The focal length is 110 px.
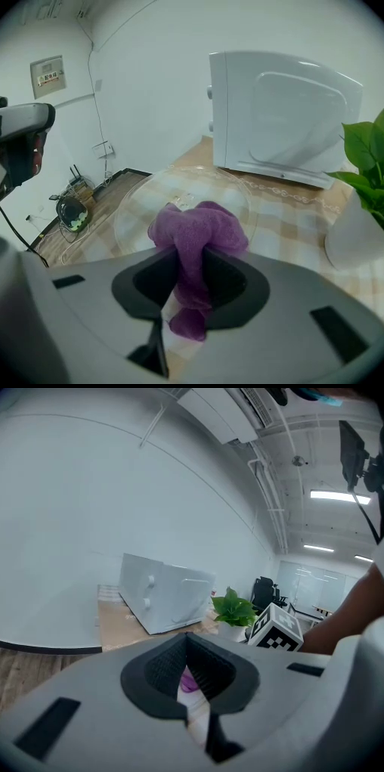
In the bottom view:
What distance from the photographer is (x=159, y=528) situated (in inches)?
38.82

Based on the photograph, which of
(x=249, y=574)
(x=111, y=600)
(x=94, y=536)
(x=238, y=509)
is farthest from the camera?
(x=249, y=574)

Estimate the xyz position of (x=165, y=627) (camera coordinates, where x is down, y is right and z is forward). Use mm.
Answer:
(166, -92, 376)

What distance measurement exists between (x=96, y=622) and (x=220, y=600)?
3.454 feet

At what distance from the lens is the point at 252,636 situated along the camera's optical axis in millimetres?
175

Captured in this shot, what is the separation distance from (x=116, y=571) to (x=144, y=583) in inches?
25.90

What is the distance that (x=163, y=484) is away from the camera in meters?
0.88

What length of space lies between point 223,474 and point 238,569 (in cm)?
173.9

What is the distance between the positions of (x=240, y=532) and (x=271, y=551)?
3010 mm

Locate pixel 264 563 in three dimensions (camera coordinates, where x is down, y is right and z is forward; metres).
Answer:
(-0.565, 2.597, 3.707)

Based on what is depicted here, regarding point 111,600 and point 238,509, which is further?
point 238,509

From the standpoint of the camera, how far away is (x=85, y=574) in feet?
2.18

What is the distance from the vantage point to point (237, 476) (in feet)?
5.35

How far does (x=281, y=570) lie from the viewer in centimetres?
489.1

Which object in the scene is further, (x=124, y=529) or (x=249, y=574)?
(x=249, y=574)

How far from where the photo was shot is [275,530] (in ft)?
9.77

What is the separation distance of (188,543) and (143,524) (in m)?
0.54

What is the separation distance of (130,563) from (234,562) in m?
1.97

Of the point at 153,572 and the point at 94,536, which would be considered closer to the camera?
the point at 153,572

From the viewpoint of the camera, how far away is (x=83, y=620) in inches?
27.52

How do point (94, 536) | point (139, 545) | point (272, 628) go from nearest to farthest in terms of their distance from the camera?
1. point (272, 628)
2. point (94, 536)
3. point (139, 545)

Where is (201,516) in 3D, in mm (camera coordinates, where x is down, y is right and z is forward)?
(-790, 135, 1302)

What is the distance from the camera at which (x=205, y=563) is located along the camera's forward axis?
153.6 centimetres
